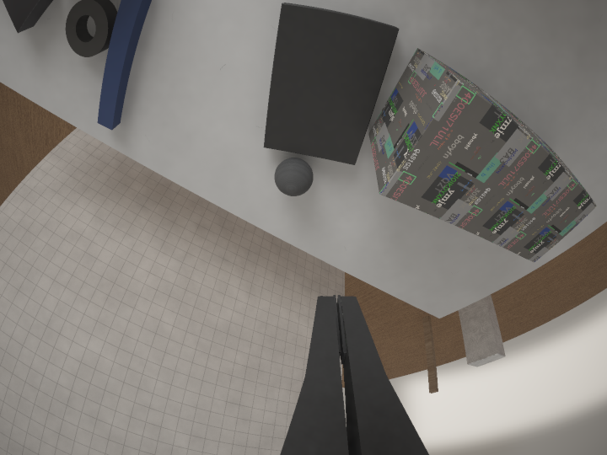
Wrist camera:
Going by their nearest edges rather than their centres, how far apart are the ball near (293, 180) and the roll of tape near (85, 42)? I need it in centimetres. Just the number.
24

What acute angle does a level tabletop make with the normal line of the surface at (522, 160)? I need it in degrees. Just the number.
90

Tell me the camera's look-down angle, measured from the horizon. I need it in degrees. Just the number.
43

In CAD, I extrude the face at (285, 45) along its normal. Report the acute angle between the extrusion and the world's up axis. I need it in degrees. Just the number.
0

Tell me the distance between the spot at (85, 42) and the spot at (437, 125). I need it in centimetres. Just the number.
35

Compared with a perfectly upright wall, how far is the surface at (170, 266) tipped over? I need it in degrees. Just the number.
0

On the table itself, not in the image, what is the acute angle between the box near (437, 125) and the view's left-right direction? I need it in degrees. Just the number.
20

